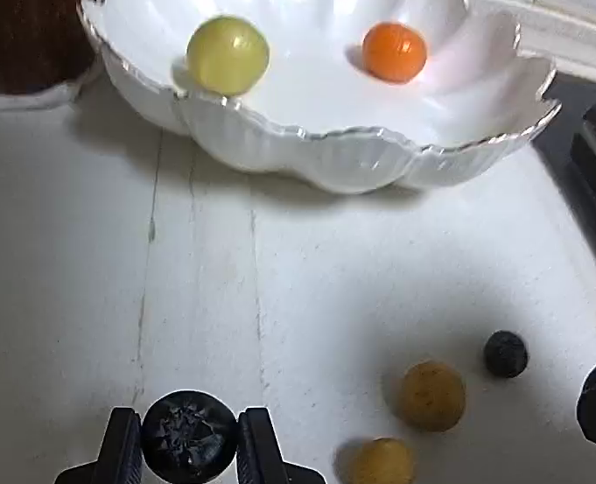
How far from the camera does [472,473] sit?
0.629ft

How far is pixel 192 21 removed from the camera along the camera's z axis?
35.2cm

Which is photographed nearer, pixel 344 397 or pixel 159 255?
pixel 344 397

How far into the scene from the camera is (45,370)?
191 millimetres

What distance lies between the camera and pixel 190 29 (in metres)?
0.351

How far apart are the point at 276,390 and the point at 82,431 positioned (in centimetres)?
7.6

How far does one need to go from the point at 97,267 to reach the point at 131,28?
165mm

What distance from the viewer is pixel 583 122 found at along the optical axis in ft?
1.230

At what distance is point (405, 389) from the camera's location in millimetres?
198

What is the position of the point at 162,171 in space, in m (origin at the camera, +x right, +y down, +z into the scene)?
(-0.071, -0.038, 0.276)

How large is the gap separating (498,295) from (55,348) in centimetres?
20.7

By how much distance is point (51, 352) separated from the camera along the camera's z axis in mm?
196

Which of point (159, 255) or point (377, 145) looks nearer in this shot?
point (377, 145)

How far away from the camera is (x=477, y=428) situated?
0.676ft

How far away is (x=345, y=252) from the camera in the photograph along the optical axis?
25.8 cm

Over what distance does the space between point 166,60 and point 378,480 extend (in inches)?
10.73

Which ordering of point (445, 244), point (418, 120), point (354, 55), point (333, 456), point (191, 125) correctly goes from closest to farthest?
point (333, 456), point (191, 125), point (445, 244), point (418, 120), point (354, 55)

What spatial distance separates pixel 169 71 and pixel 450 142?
0.581 feet

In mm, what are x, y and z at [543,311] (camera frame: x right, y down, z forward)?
(128, 32, 255)

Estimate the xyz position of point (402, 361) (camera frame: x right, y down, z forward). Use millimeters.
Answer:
(45, 49, 222)

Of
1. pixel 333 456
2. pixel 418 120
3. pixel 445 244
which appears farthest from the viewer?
pixel 418 120

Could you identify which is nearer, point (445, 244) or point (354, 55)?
point (445, 244)

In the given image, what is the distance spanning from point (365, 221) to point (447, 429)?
0.381 ft
